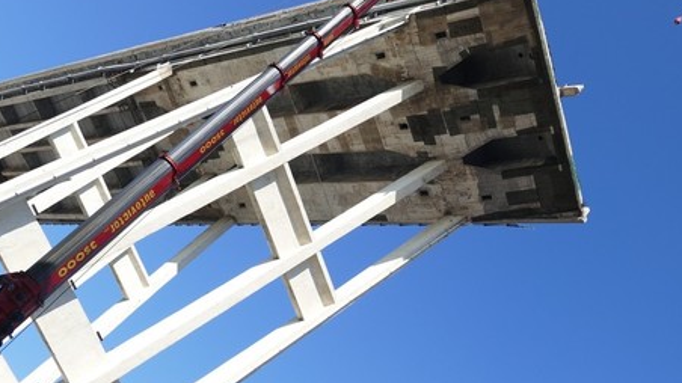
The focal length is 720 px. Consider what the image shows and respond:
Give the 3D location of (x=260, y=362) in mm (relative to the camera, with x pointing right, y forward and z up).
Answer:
(-1454, 13207, -3113)

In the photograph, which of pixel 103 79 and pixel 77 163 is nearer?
pixel 77 163

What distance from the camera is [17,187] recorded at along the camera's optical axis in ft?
34.1

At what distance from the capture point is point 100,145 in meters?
12.2

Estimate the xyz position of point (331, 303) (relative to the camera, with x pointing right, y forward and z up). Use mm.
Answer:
(-189, 14704, -2289)

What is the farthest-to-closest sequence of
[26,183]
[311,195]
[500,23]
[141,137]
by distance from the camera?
[311,195] > [500,23] > [141,137] > [26,183]

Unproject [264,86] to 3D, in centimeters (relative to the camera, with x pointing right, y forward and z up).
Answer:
(-143, 1385, 198)

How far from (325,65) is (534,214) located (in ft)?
21.2

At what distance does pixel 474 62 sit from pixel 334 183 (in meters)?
5.54

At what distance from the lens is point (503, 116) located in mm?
16766

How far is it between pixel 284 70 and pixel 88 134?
11643 mm

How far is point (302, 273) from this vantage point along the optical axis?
1446cm

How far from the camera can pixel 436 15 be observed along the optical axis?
15773 mm

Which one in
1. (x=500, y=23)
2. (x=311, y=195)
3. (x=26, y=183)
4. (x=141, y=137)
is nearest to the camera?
(x=26, y=183)

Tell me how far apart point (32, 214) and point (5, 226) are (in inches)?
15.8

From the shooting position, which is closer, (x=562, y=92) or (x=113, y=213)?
(x=113, y=213)

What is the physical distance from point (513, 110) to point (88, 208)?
1134cm

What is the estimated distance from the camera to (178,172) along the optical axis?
12110 mm

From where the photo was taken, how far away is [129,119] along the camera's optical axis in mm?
22035

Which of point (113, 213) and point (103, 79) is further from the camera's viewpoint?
point (103, 79)

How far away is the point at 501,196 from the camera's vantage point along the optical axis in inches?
706

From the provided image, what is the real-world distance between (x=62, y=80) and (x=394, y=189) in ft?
39.6

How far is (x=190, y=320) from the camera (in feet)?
40.3
